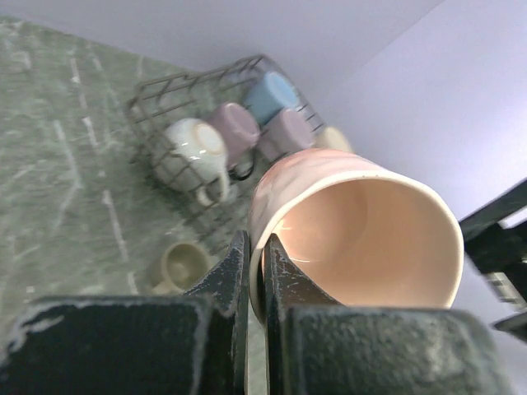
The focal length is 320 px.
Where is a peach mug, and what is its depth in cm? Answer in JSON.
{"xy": [370, 232], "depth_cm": 19.3}
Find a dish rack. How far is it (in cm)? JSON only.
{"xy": [163, 100], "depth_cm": 56.3}
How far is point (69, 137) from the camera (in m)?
0.41
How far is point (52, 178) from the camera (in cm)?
37.7
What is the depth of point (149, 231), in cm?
43.2
